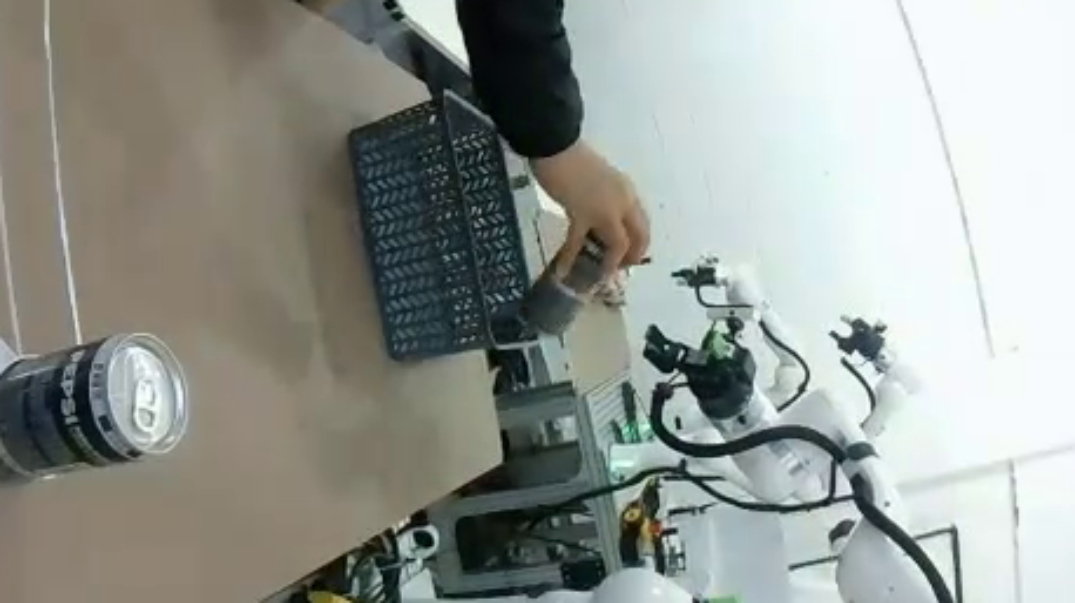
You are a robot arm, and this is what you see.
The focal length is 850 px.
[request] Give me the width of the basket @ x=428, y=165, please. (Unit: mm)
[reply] Maybe 172 mm.
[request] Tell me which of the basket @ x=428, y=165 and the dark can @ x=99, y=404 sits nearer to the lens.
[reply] The dark can, I think.
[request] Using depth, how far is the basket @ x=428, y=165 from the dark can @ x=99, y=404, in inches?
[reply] Close to 26.0 in.
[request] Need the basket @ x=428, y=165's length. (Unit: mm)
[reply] It measures roughly 288 mm.
